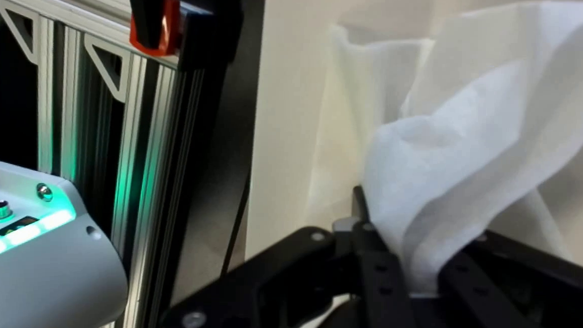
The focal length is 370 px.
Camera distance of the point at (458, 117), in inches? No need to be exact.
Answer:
approx. 5 in
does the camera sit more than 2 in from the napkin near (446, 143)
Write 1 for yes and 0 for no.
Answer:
1
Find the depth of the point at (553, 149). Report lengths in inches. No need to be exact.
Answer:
approx. 5 in
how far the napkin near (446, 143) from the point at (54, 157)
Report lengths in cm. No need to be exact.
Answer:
approx. 31 cm
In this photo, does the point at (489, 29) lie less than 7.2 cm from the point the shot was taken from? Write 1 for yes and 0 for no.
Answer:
0
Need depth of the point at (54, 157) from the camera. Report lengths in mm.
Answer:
approx. 312 mm
